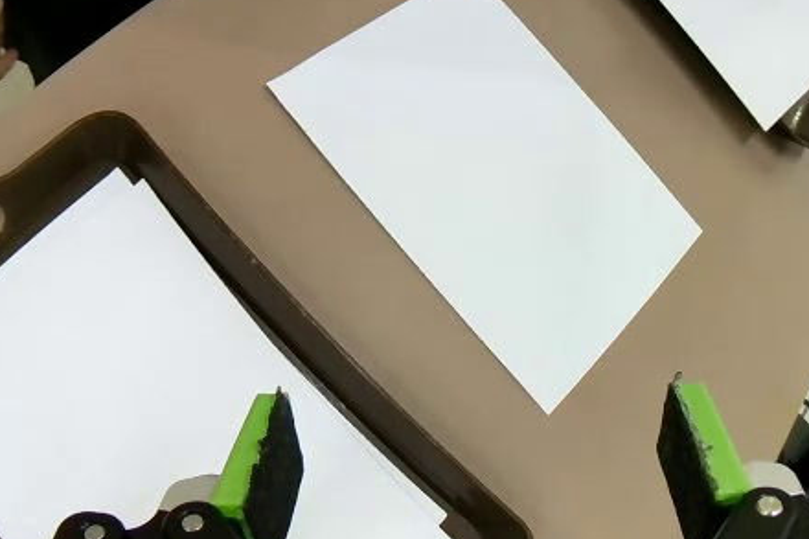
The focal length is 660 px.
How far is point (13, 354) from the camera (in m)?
0.32
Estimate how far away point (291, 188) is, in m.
0.42
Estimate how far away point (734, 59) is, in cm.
56.7
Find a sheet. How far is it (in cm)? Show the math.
Position in the image: (445, 114)
Edges: (368, 26), (626, 323)
Size in pixels = √((626 − 368)² + (323 − 26)²) = 393 px
Real size ≈ 29.2 cm
Distance = focal length × real size ÷ size in pixels = 660 × 29.2 ÷ 393 = 49.0 cm
